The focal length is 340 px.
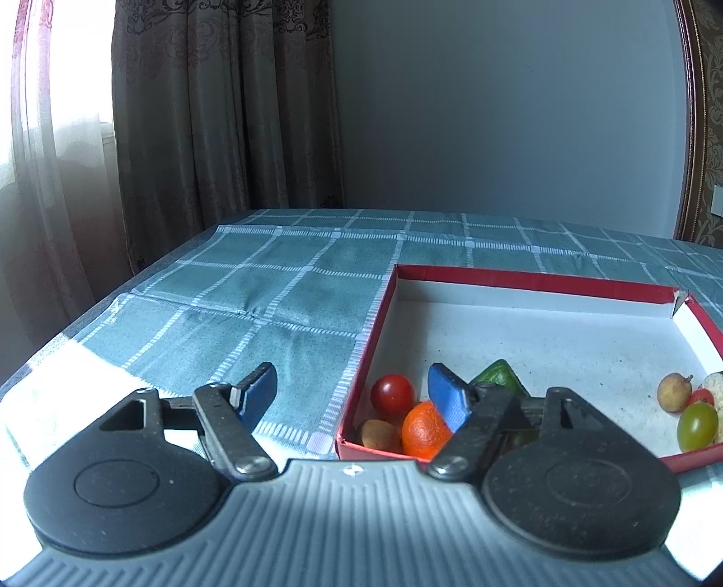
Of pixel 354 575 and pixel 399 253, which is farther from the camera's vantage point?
pixel 399 253

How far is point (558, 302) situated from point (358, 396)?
0.698 ft

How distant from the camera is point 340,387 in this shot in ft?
0.714

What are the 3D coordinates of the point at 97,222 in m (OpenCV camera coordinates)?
(-0.563, -0.143, 0.576)

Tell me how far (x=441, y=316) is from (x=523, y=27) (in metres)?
1.073

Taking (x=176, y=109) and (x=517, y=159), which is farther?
(x=517, y=159)

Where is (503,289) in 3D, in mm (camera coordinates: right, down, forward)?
(134, 2, 281)

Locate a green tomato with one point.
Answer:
[697,426]

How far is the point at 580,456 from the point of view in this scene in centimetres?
5.2

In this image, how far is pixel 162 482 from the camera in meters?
0.049

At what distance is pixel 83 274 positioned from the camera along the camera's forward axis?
0.554 meters

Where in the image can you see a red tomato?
(392, 394)

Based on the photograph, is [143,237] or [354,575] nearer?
[354,575]

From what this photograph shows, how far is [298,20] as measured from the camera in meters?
0.870

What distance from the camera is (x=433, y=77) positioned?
95.8 cm

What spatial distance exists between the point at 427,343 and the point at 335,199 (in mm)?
1109

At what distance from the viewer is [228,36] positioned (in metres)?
0.635

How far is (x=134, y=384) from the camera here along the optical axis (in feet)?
0.701

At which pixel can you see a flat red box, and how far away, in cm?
[533, 280], 27.5 cm

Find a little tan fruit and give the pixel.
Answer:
(674, 392)

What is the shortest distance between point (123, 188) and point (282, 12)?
2.597 ft

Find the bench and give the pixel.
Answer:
(271, 289)

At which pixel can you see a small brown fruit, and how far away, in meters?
(378,435), 0.152 meters
